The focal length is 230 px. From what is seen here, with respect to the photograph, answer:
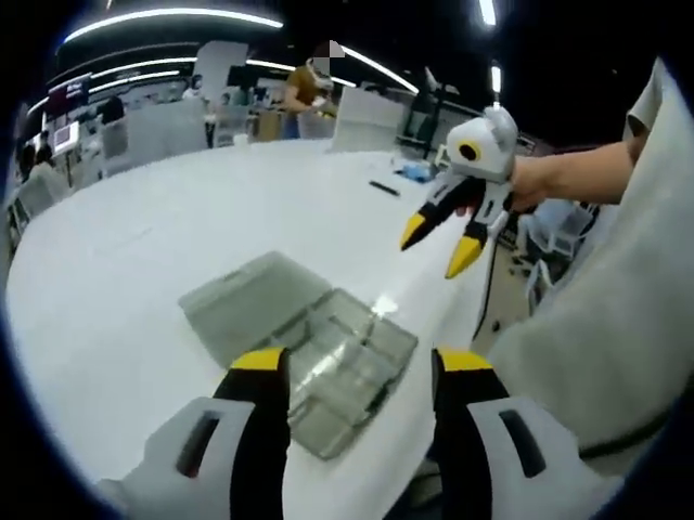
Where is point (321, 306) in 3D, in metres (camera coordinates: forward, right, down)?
(0.262, -0.042, 0.063)

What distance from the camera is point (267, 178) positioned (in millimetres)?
642

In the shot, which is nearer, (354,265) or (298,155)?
(354,265)

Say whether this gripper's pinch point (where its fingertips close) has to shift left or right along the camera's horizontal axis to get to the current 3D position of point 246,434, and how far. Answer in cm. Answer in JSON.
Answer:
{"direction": "left", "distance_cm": 3.1}

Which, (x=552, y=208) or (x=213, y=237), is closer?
(x=213, y=237)

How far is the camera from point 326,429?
0.17 meters

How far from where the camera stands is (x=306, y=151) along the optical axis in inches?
40.53

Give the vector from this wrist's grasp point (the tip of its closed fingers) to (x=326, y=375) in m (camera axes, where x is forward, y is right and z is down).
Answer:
(0.100, -0.031, 0.084)

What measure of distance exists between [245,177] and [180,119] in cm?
80.2

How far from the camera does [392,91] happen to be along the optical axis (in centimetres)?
425.8

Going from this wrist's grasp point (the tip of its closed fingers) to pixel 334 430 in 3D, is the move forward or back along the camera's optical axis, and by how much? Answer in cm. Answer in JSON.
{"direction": "forward", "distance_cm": 4.9}

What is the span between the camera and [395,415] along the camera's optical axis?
0.20 m

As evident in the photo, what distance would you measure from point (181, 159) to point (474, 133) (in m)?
1.01

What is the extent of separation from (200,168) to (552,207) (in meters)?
2.64

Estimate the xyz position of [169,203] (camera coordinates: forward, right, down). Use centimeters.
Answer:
(41.7, -46.2, -12.1)

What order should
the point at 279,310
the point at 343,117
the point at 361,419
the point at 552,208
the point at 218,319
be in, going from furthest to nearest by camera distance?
the point at 552,208, the point at 343,117, the point at 279,310, the point at 218,319, the point at 361,419

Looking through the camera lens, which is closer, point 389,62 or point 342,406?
point 342,406

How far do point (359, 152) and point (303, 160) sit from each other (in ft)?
1.72

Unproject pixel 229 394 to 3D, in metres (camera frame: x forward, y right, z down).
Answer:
(0.061, -0.046, 0.051)

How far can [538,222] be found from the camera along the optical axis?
6.048 feet

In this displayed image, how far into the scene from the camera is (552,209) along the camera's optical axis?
1613 mm

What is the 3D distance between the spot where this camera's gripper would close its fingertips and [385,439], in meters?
0.15

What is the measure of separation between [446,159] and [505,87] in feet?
13.46

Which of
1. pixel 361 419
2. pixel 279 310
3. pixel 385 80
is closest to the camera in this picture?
pixel 361 419

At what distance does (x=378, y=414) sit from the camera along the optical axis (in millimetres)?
197

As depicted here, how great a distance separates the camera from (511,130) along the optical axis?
180 mm

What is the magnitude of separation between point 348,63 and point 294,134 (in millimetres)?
3676
